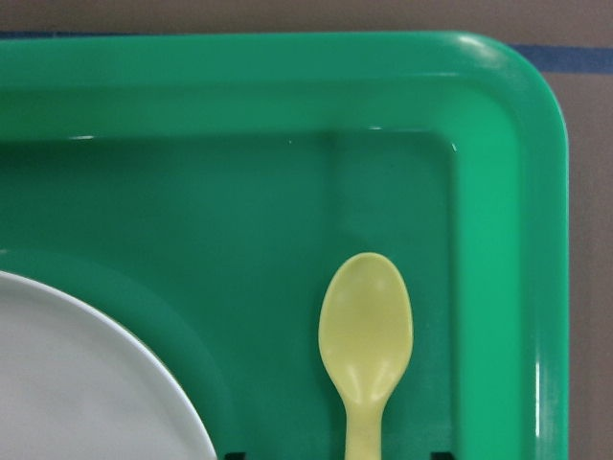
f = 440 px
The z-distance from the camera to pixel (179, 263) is 16.3 cm.
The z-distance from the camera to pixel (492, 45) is 13.2 cm.
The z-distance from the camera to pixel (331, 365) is 15.7 cm.
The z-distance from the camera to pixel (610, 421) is 17.6 cm.
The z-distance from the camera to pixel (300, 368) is 16.7 cm.
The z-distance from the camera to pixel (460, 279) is 16.4 cm.
